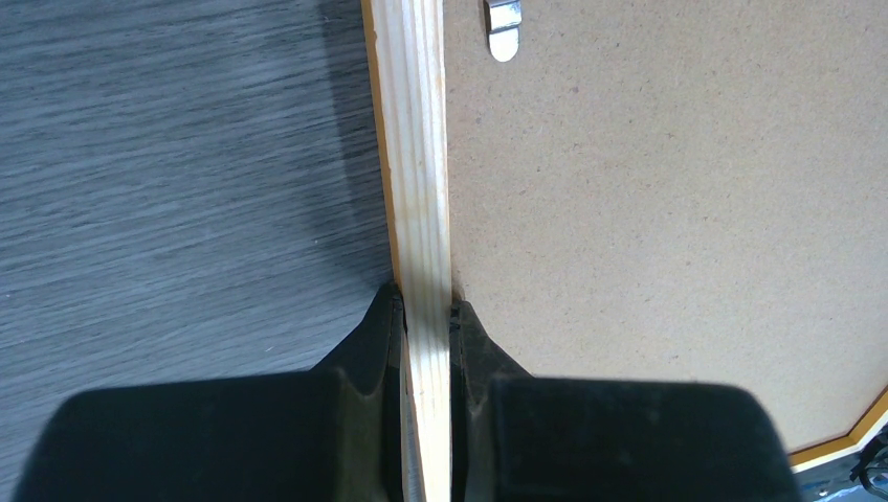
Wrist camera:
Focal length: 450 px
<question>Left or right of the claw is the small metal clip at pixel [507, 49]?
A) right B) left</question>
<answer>A) right</answer>
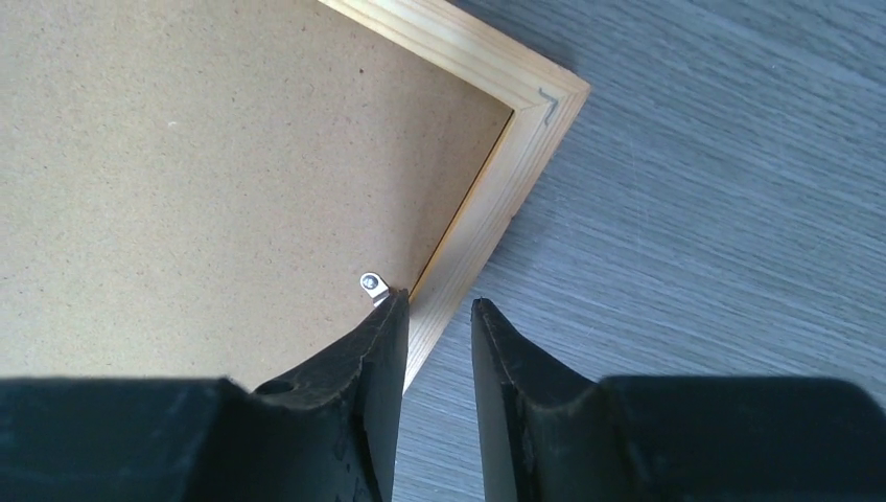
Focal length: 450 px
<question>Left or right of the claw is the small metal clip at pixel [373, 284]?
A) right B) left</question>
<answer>B) left</answer>
